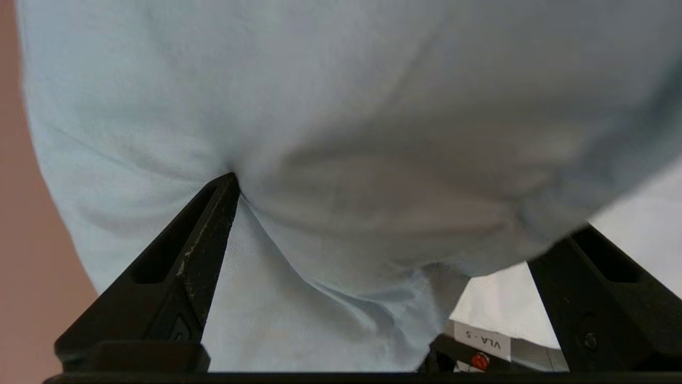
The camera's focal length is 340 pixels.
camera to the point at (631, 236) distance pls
about 6.2 inches

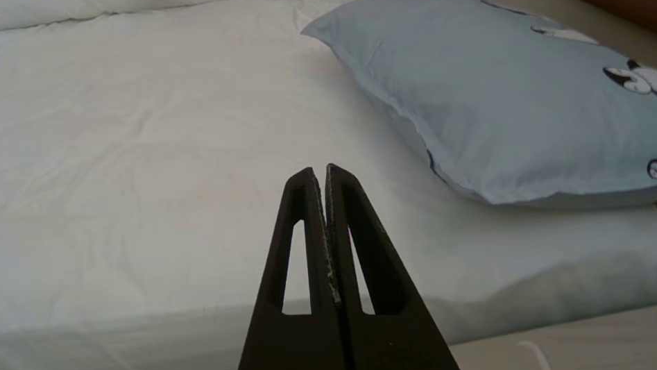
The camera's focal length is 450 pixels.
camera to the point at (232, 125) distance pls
about 28.3 inches

